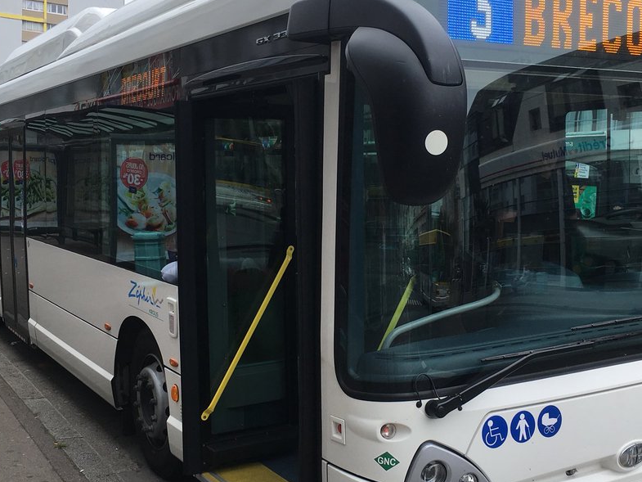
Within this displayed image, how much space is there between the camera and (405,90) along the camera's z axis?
94.1 inches

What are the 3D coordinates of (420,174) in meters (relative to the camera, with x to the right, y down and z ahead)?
(0.31, -0.20, 2.40)

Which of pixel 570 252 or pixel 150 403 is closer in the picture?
pixel 570 252

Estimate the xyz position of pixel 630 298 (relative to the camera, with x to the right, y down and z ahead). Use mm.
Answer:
(1301, 240, 3234)

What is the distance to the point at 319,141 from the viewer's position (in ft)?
10.2

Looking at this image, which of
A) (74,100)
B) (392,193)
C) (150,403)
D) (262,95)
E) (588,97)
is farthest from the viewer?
(74,100)

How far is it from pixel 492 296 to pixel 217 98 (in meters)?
1.93

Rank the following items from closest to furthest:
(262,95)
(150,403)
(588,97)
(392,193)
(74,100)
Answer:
(392,193), (588,97), (262,95), (150,403), (74,100)

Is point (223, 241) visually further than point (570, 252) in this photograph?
Yes

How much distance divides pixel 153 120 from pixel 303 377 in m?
2.16

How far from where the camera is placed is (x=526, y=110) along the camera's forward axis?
2985 mm

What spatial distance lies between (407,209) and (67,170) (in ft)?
14.0

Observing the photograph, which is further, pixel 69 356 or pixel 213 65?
pixel 69 356

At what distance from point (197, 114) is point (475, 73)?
5.91 feet

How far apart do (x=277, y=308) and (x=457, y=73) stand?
7.79 ft

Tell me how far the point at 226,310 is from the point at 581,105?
7.16 feet

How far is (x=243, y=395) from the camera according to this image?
14.3ft

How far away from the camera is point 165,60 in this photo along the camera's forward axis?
4.58 m

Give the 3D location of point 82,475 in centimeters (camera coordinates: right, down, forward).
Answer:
(-153, 150, 513)

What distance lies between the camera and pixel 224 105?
4180mm

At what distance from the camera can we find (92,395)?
277 inches

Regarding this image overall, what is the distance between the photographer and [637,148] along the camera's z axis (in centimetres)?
323

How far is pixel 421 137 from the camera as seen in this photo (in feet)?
7.82
